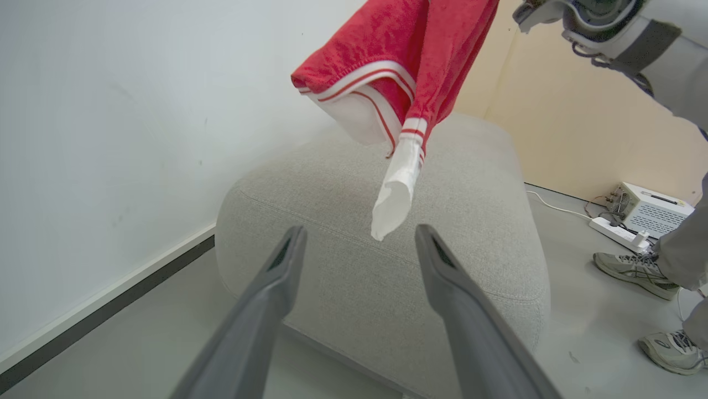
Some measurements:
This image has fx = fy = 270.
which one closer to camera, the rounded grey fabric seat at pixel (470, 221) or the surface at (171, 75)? rounded grey fabric seat at pixel (470, 221)
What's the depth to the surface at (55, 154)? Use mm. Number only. 389
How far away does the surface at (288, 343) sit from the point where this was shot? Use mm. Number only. 580
